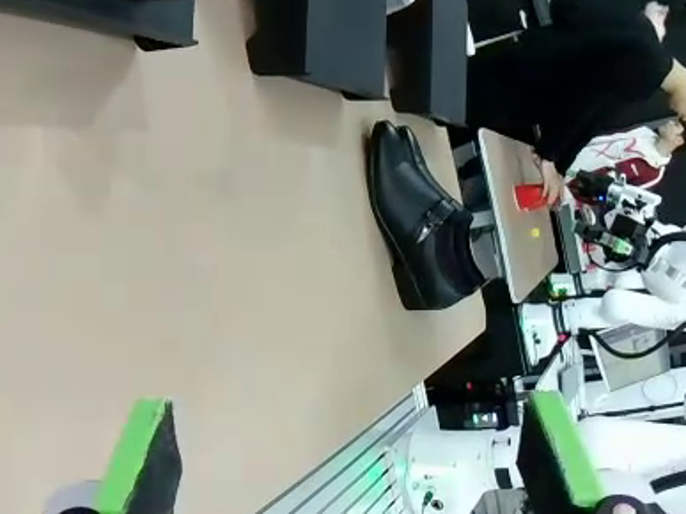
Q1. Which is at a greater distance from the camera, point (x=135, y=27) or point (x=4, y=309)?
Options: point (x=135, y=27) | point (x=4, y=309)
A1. point (x=135, y=27)

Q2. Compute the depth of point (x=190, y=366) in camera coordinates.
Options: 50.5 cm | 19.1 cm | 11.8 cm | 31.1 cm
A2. 50.5 cm

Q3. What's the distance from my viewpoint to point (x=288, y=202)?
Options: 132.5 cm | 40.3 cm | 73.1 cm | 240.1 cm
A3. 73.1 cm

